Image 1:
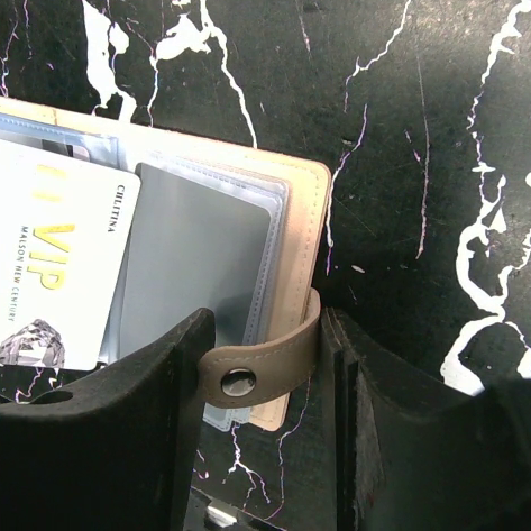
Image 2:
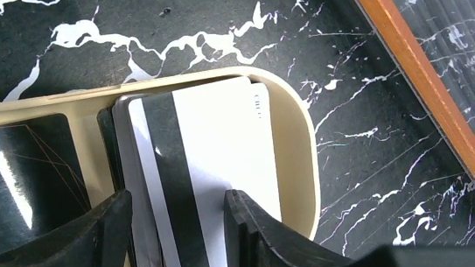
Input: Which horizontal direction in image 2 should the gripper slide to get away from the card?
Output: right
